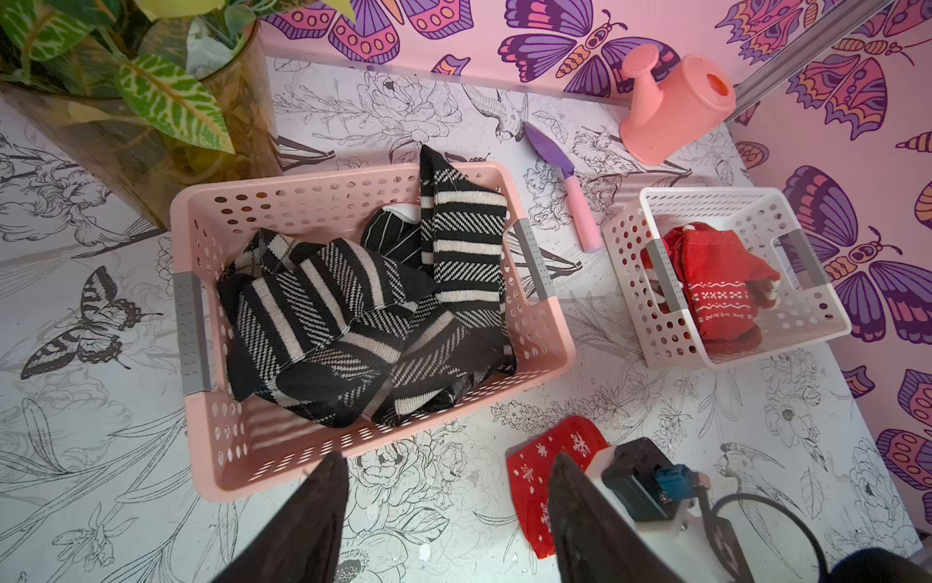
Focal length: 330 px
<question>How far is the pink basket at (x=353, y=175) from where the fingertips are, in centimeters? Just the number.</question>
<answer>25.7</answer>
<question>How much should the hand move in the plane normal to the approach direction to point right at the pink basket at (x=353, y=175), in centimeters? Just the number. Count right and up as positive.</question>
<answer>[-8.6, 3.9]</answer>
